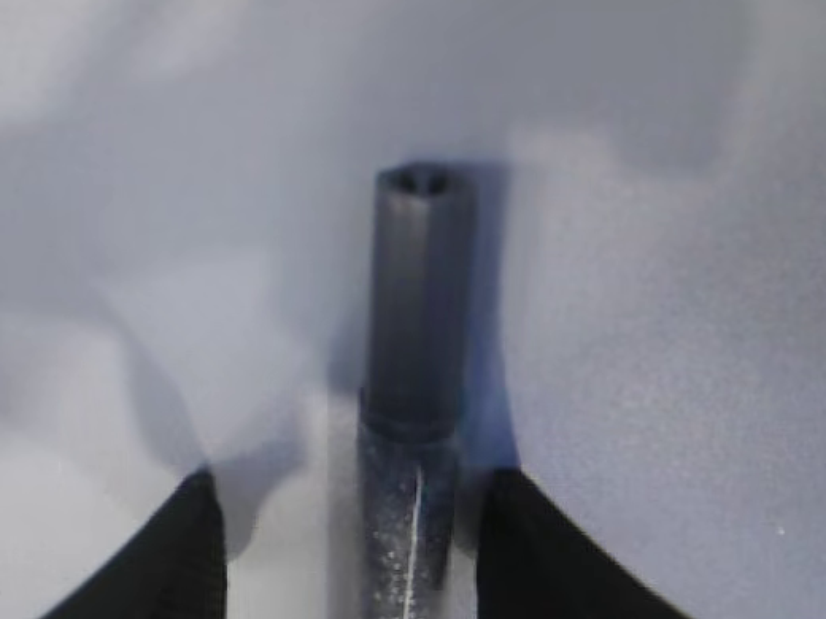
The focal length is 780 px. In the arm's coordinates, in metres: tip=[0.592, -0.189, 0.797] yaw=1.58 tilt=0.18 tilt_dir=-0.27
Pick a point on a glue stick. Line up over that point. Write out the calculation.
Glue stick: at (409, 507)
Spot straight below the gripper: (348, 495)
Gap right in the picture ≈ 0.008 m
Gap up in the picture ≈ 0.010 m
Picture right, in the arm's axes = (cos(yaw), sin(yaw)) = (cos(1.58), sin(1.58)) = (-0.009, 1.000)
Picture up, in the arm's axes = (-sin(yaw), cos(yaw)) = (-1.000, -0.009)
Move = gap right × picture right + gap up × picture up = 0.008 × (-0.009, 1.000) + 0.010 × (-1.000, -0.009) = (-0.010, 0.008) m
Target = tip + move = (0.592, -0.189) + (-0.010, 0.008) = (0.582, -0.181) m
Distance to move = √((-0.010)² + 0.008²) = 0.013 m
Lined up to begin with (within 0.02 m)? 0.013 < 0.02, so yes
